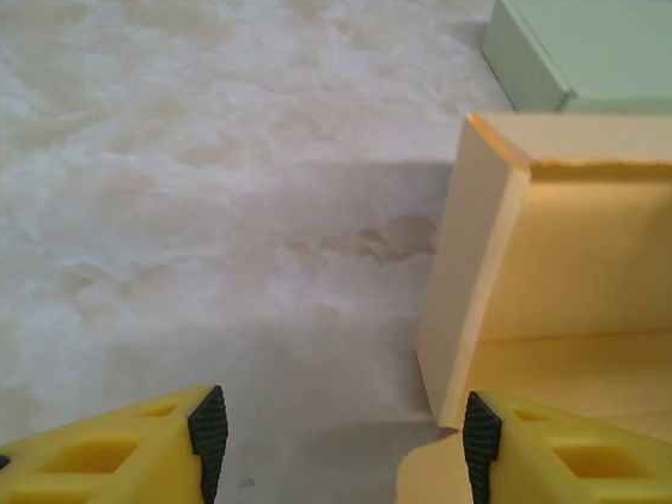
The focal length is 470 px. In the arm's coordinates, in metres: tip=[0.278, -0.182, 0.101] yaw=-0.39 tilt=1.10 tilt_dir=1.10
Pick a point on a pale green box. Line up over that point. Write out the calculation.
Pale green box: at (561, 53)
Going straight down, the gripper lands at: (306, 488)
Gap right in the picture ≈ 0.134 m
Gap up in the picture ≈ 0.225 m
Picture right, in the arm's axes = (cos(yaw), sin(yaw)) = (cos(-0.39), sin(-0.39)) = (0.925, -0.380)
Picture up, in the arm's axes = (-sin(yaw), cos(yaw)) = (0.380, 0.925)
Move = gap right * picture right + gap up * picture up = 0.134 * (0.925, -0.380) + 0.225 * (0.380, 0.925) = (0.209, 0.157) m
Goal = tip + move = (0.278, -0.182) + (0.209, 0.157) = (0.487, -0.025) m
Distance to move = sqrt(0.209^2 + 0.157^2) = 0.261 m
Already lined up (within 0.02 m)? 0.261 >= 0.02, so no
